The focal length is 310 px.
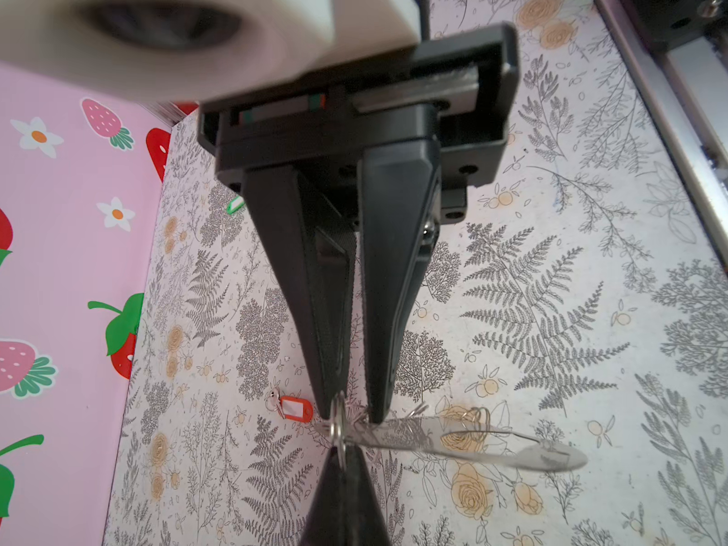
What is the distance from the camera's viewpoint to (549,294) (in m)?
0.25

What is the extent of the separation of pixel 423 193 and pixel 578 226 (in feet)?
0.76

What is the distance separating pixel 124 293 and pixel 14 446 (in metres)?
0.25

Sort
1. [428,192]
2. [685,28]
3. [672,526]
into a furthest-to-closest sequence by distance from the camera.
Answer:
[685,28]
[672,526]
[428,192]

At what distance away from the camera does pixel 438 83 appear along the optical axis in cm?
8.6

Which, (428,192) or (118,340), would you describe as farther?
(118,340)

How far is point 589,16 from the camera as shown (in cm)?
30.6

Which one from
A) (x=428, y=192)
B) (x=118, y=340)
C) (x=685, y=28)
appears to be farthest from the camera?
(x=118, y=340)

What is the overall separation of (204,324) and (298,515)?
0.903ft

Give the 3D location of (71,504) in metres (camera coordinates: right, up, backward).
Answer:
(-0.434, -0.320, -0.411)

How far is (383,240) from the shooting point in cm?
8.8

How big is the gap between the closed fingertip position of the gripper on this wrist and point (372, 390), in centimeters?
2.2

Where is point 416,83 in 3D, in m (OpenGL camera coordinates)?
(0.014, 0.049, -0.087)

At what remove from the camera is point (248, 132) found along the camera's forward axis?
0.323 feet

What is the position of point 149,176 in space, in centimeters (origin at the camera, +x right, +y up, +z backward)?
(-46.7, 19.5, -64.5)

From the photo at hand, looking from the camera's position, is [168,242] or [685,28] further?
[168,242]

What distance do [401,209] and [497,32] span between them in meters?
0.05

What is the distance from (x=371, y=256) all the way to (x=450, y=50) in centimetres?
5.4

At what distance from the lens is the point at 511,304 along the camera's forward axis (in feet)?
0.86

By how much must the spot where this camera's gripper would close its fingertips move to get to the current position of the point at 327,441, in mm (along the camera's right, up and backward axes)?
(-31, -103, -206)

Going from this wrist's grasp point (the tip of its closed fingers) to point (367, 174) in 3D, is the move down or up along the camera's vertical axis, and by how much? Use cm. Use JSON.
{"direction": "up", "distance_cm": 8.0}

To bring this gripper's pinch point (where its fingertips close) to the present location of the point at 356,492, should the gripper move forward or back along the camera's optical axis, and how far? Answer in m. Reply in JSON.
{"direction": "back", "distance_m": 0.021}

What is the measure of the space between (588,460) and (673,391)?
6.6 centimetres

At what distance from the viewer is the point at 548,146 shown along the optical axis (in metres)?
0.29

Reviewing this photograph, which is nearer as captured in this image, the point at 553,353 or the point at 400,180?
the point at 400,180

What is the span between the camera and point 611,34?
0.961 feet

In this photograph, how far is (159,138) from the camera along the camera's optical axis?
68.7cm
